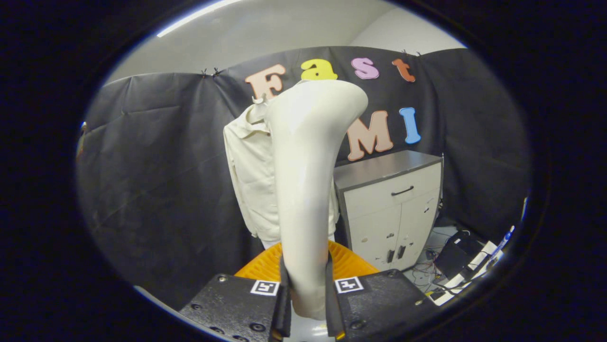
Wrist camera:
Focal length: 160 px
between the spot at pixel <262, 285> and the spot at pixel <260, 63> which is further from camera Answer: The spot at pixel <260, 63>
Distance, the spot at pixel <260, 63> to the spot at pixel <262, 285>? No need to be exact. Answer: 1231mm
